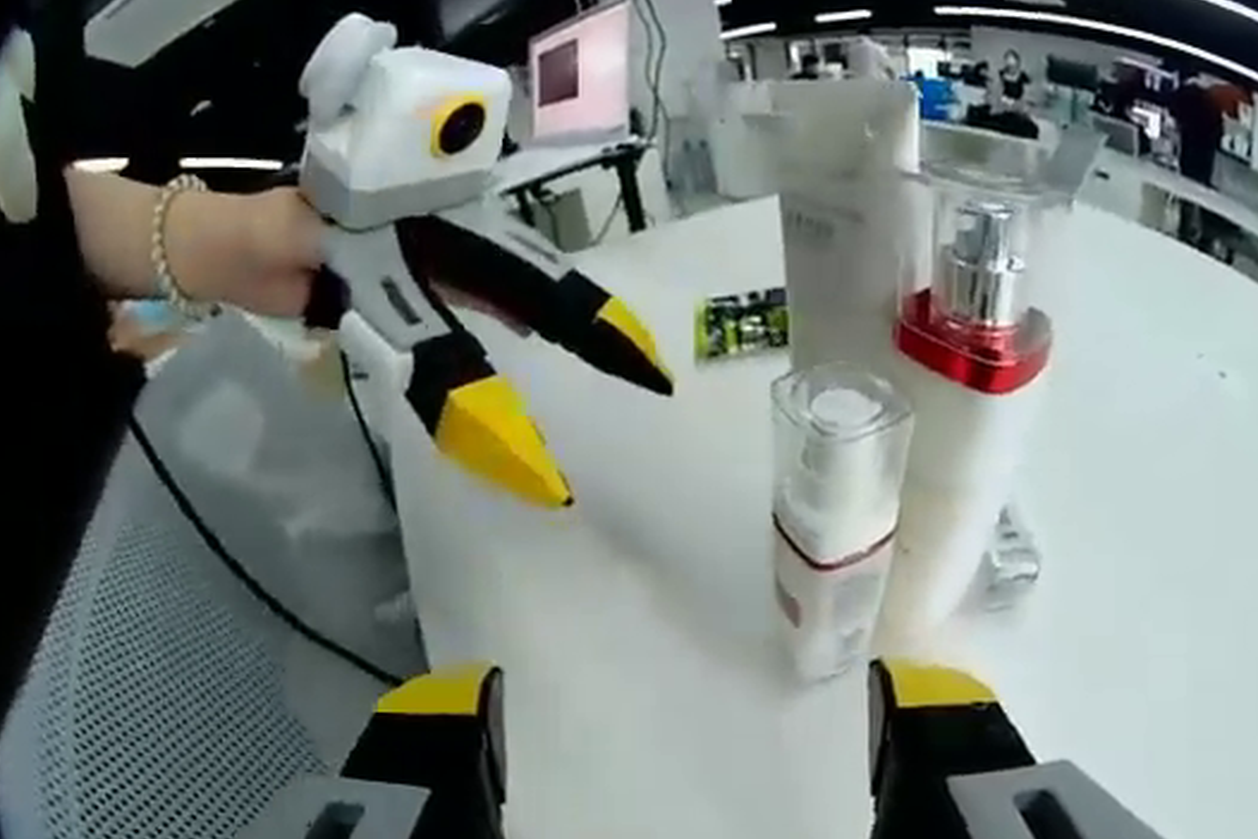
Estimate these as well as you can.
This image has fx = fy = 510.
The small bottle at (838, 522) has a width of 33 mm.
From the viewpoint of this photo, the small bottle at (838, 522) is 115 mm away.
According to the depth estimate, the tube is 129 mm from the camera.
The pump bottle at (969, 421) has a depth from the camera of 112 mm.
